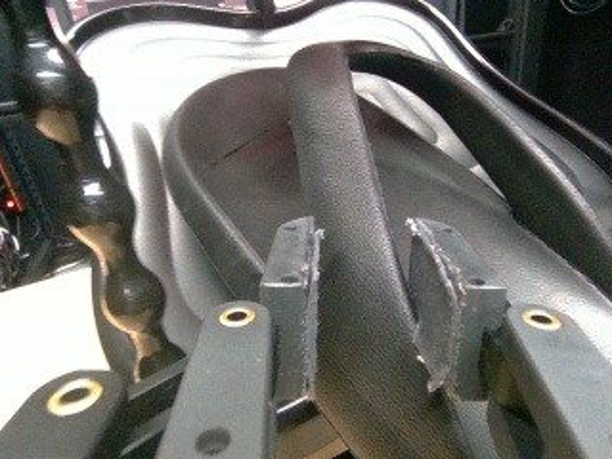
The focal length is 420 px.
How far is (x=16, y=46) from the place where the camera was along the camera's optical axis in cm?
8.8

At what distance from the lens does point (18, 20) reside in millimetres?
86

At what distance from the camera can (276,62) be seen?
0.29 meters

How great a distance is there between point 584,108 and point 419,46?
4.013ft

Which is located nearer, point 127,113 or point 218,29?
point 127,113

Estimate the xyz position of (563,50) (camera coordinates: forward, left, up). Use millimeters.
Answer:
(1236, -792, 551)

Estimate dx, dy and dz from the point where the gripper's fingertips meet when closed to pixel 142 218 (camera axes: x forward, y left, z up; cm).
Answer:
(7.7, 8.8, 1.2)

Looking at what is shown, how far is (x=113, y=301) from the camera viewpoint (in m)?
0.12

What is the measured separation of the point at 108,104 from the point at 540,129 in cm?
26.1

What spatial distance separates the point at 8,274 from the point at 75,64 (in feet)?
5.62

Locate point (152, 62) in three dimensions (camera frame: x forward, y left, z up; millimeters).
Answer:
(265, 97, 105)

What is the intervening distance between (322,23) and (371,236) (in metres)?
0.26

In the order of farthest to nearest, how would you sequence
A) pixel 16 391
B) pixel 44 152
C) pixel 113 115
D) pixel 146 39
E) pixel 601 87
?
pixel 44 152
pixel 601 87
pixel 16 391
pixel 146 39
pixel 113 115

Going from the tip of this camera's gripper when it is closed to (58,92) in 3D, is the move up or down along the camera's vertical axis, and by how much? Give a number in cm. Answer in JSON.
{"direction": "up", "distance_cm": 3.6}

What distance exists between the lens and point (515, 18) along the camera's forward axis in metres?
1.25

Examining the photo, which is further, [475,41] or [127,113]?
[475,41]

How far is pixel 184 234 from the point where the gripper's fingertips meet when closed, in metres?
0.10

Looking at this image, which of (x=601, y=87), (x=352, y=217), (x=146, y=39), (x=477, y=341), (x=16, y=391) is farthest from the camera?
(x=601, y=87)

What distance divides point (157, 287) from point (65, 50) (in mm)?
64

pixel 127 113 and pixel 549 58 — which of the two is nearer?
pixel 127 113

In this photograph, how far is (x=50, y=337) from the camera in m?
0.35

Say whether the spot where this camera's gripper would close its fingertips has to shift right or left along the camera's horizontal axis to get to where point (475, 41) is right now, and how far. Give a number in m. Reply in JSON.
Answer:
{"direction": "right", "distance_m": 0.512}

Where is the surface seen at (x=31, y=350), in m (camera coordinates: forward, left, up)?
(0.341, 0.221, -0.098)

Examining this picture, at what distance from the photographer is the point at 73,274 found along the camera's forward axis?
434mm

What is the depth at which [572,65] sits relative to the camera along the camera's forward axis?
122.9 centimetres

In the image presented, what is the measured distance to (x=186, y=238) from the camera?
18.6cm

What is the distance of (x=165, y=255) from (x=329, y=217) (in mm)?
95
